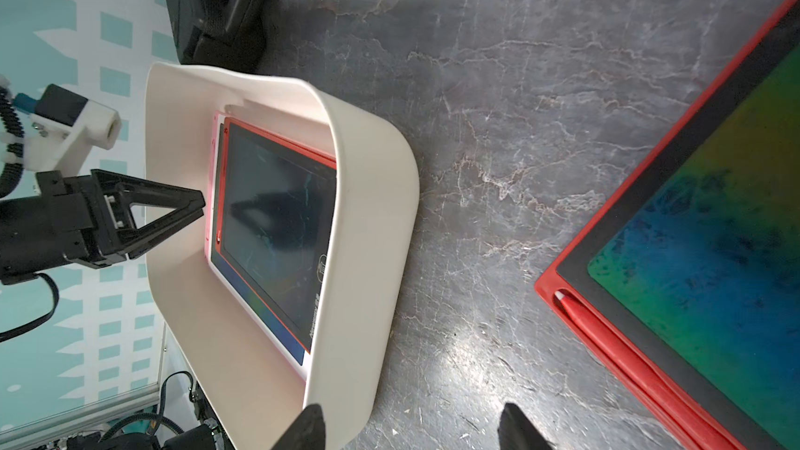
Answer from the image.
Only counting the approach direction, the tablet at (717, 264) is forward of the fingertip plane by 45 mm.
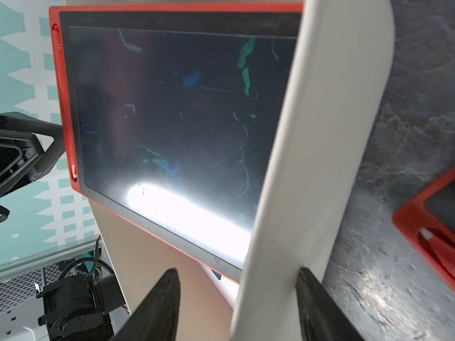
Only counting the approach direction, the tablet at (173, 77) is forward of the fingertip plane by 81 mm.
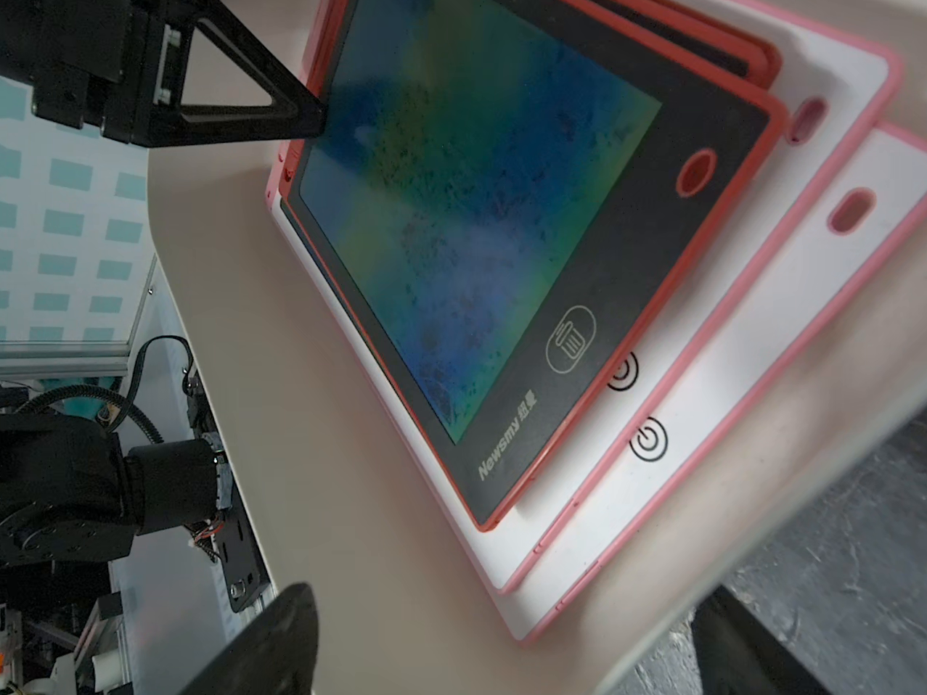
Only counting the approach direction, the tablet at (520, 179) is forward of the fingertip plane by 105 mm.
